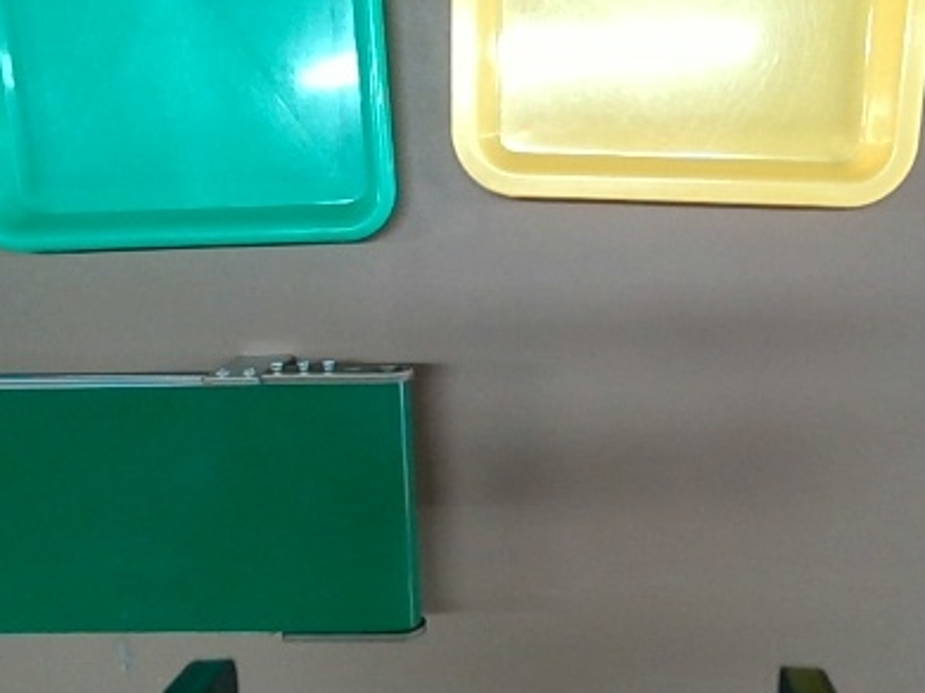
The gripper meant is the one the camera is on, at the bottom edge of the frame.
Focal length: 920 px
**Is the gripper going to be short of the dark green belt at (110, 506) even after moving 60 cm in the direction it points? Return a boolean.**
false

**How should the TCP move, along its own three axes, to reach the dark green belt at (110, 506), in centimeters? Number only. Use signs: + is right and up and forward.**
-25, -7, 35

